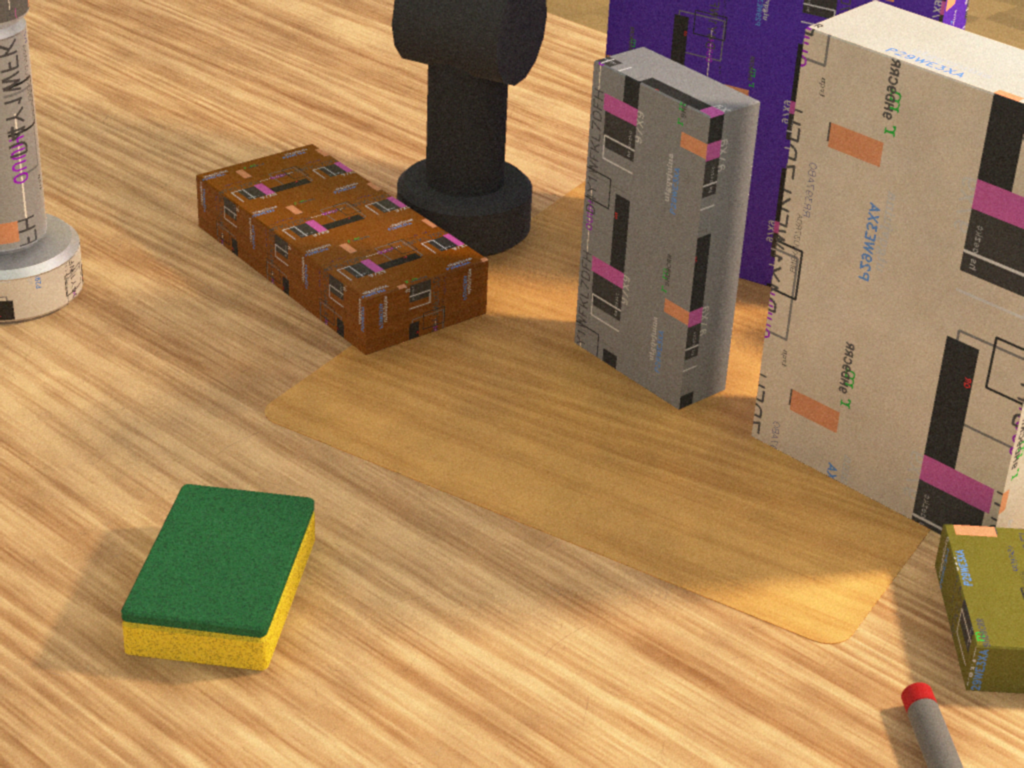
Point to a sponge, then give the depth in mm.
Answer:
(220, 577), 839 mm

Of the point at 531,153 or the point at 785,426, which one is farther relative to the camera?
the point at 531,153

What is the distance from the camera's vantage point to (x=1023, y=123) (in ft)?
2.665

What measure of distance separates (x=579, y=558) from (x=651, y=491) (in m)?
0.069

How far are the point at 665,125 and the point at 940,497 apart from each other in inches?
9.20

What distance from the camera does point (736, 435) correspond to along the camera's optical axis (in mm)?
1001

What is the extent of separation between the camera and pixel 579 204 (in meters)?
1.227

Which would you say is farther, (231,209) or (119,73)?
(119,73)

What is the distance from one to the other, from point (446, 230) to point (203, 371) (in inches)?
7.58

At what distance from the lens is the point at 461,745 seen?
79.0 cm

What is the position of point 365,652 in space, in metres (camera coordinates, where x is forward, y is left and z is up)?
(0.838, 0.066, -0.121)

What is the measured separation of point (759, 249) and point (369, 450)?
300 millimetres

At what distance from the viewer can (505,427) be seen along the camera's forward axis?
99.8 cm

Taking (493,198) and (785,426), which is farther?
(493,198)

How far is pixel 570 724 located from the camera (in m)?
0.804

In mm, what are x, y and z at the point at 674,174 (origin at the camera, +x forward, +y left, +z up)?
(961, -84, 108)

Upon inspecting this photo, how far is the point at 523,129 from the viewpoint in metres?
1.326

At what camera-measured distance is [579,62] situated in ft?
4.711
